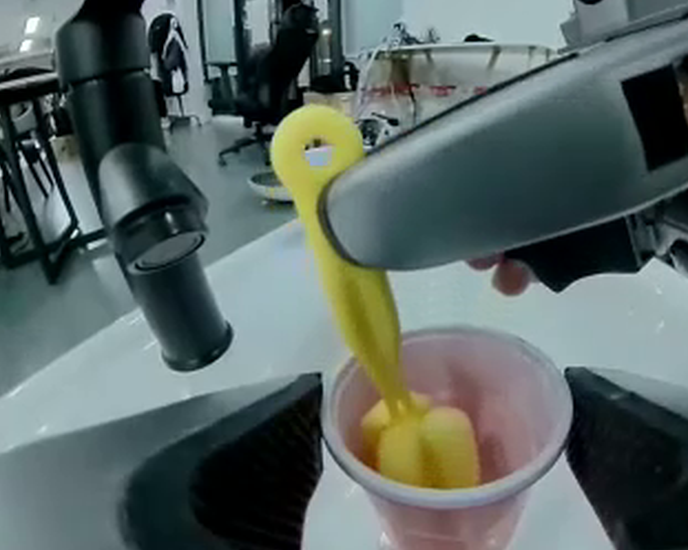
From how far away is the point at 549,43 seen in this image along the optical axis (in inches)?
61.20

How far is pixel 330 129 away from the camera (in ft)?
0.314

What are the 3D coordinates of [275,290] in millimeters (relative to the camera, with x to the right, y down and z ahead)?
(-51, 12, 258)

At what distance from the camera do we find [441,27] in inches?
76.75

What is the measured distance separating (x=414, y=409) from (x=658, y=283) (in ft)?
0.777

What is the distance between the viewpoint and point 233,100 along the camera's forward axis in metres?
2.264

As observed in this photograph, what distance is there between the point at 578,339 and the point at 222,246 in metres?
1.431

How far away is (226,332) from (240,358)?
21mm

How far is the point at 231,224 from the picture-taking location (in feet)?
5.308

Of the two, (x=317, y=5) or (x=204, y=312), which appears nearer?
(x=204, y=312)

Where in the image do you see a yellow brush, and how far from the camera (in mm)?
(374, 345), 107 mm

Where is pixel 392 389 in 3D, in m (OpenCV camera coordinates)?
(0.014, 0.037, 0.106)

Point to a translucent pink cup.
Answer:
(447, 509)

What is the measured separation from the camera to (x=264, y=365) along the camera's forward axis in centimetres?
20.8

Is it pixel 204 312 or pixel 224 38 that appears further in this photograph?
pixel 224 38

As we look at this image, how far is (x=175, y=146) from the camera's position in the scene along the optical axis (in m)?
3.369

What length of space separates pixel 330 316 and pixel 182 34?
535.5 cm

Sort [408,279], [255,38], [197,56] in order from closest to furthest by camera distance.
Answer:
[408,279] < [255,38] < [197,56]

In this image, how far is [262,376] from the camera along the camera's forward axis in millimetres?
203
